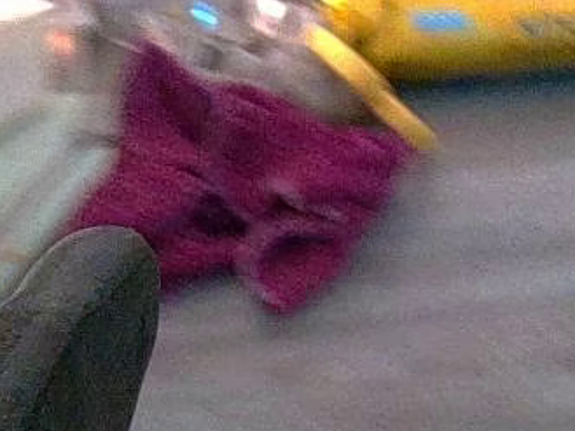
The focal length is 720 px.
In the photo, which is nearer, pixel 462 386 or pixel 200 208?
pixel 462 386

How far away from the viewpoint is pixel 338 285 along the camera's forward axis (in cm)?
24.4

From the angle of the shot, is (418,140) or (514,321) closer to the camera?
(514,321)

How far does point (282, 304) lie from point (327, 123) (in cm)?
10.5

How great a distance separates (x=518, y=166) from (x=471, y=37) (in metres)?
0.094

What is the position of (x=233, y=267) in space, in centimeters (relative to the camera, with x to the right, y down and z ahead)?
(-1.9, 1.9, 25.5)

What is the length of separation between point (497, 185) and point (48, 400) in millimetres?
255

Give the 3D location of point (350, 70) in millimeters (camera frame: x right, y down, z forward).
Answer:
(26, -59, 287)

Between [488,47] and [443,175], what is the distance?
10.2 cm

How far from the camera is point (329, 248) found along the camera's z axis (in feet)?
0.802

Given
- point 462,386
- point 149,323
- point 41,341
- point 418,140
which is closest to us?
point 41,341

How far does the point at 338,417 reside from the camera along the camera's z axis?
7.47 inches

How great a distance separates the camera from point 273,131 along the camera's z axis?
289 mm

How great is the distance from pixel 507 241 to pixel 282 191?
0.086 meters

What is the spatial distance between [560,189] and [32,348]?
255mm

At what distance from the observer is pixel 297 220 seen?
0.242 metres

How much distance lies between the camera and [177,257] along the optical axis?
0.248 m

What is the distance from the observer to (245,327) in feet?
0.754

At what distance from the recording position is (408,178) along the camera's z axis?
1.013ft

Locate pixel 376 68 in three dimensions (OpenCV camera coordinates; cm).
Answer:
(4.8, -7.9, 37.9)

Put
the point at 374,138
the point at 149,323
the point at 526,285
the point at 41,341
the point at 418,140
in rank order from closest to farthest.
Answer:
the point at 41,341, the point at 149,323, the point at 526,285, the point at 374,138, the point at 418,140

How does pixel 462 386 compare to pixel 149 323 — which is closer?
pixel 149 323

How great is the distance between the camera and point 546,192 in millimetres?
283
